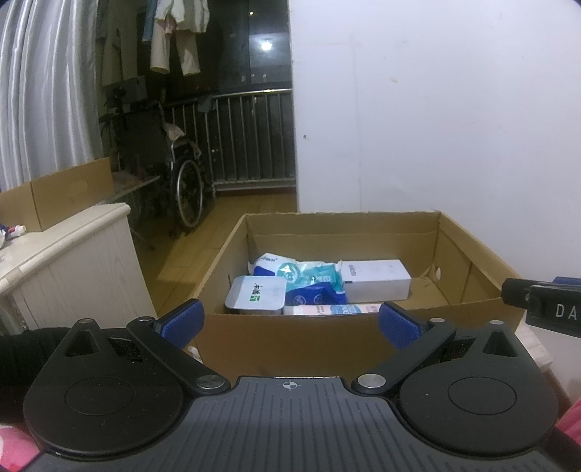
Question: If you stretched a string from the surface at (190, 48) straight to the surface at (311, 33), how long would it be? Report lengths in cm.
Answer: About 137.3 cm apart.

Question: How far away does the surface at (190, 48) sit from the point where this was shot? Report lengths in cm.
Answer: Its depth is about 153.6 cm.

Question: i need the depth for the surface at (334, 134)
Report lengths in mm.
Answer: Around 840 mm.

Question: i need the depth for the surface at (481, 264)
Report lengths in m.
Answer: Roughly 0.288 m from the viewpoint.

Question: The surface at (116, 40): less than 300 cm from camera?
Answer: yes

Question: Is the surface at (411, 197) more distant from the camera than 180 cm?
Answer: no

